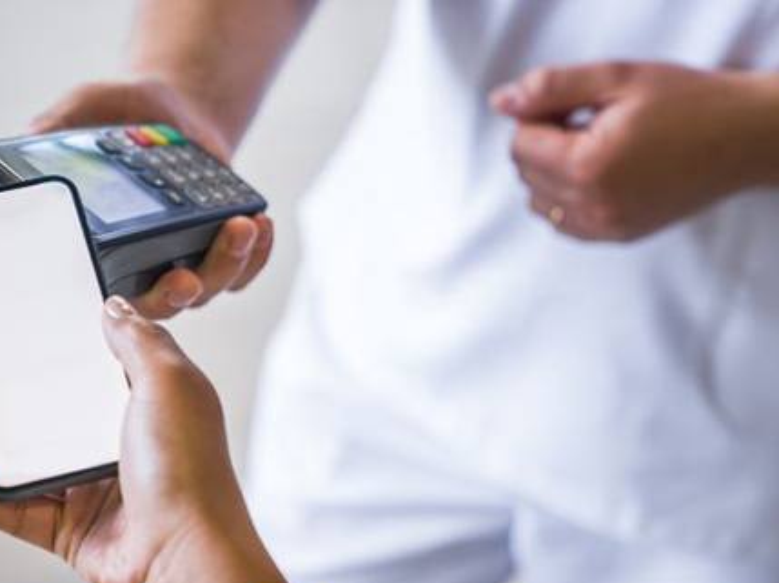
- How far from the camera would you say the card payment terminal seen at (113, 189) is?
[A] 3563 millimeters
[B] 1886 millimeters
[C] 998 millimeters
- [C] 998 millimeters
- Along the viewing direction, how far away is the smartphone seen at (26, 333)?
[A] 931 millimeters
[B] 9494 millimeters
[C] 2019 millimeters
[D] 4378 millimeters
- [A] 931 millimeters
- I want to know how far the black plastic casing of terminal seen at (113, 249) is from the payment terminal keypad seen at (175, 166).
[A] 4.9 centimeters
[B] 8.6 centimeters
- [B] 8.6 centimeters
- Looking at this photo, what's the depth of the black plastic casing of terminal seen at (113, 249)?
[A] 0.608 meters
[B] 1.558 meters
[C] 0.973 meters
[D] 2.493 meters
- [C] 0.973 meters
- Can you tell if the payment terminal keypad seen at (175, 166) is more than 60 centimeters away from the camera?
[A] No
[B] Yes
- [B] Yes
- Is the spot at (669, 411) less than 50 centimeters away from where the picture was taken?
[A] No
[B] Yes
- [A] No
